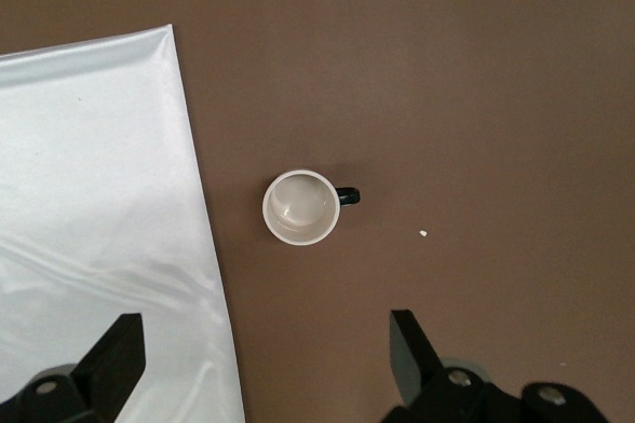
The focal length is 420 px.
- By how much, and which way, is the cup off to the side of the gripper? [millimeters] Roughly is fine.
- right 27 millimetres
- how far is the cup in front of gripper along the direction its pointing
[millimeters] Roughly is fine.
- about 434 millimetres
